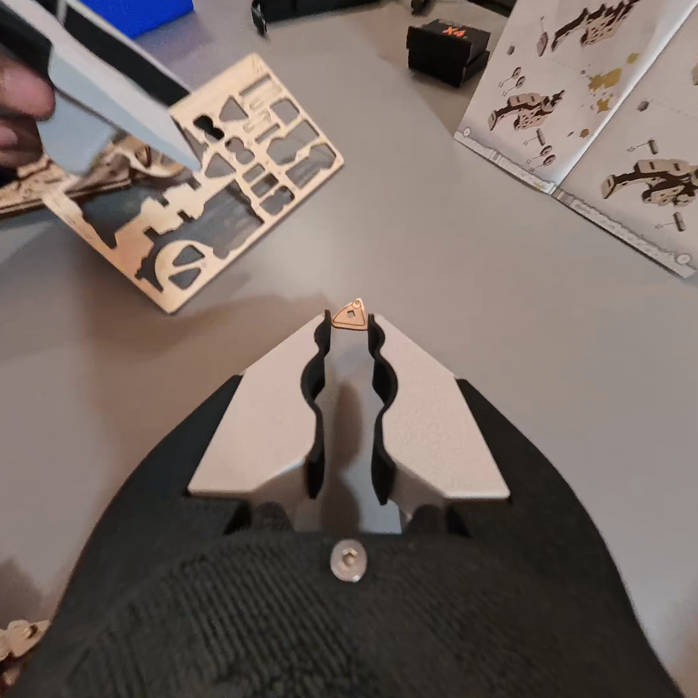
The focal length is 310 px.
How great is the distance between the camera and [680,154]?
0.16m

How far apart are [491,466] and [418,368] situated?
3.6 cm

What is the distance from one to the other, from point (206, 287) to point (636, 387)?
24.5 centimetres

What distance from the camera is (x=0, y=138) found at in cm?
16.6

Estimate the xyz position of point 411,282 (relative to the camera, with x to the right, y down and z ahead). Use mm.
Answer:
(38, -41, 190)

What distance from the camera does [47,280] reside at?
216 mm

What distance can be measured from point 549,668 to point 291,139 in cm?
30.1

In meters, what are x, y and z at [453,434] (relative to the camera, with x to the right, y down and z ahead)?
(0.025, 0.020, 0.076)

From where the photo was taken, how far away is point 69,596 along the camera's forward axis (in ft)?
0.17

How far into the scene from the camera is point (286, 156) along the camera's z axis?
0.24 metres

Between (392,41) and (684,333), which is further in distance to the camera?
(392,41)

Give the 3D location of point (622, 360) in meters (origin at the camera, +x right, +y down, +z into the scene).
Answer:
(0.140, 0.006, 0.160)

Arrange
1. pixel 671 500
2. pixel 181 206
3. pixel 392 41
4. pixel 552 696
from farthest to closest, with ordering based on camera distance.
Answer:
1. pixel 392 41
2. pixel 181 206
3. pixel 671 500
4. pixel 552 696

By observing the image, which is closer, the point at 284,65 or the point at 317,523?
the point at 317,523

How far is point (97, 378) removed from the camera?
0.18 m

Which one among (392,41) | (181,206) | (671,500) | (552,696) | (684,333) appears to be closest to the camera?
(552,696)

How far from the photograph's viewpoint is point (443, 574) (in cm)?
4.9

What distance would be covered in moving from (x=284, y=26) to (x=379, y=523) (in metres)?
0.46

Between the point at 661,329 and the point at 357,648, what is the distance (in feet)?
0.69

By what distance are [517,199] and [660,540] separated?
0.20 meters

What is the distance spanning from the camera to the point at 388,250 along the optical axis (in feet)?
0.66

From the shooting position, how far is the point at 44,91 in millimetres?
145

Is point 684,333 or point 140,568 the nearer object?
point 140,568
